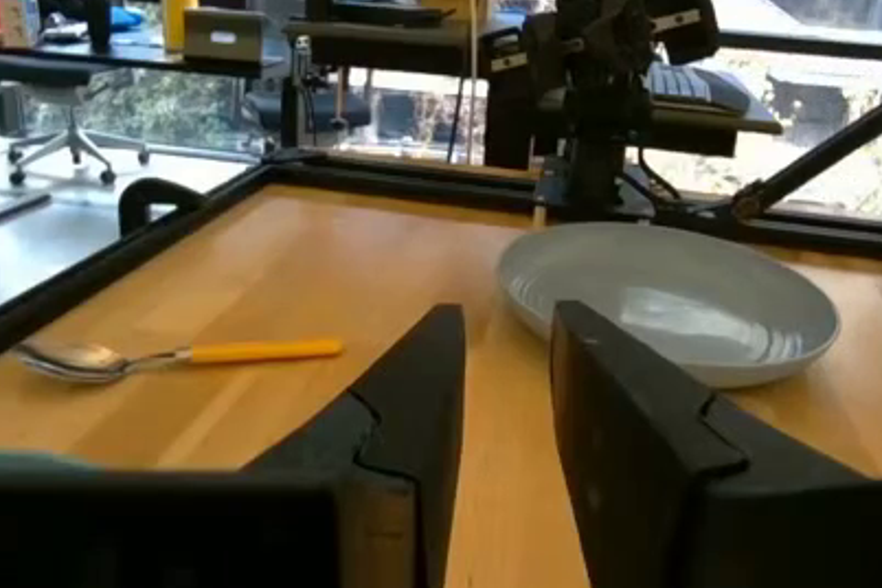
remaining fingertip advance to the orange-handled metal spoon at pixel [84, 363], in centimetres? Still 27.0 cm.
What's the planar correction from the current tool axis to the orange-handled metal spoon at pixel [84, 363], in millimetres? The gripper should go 227 mm left and 171 mm down.
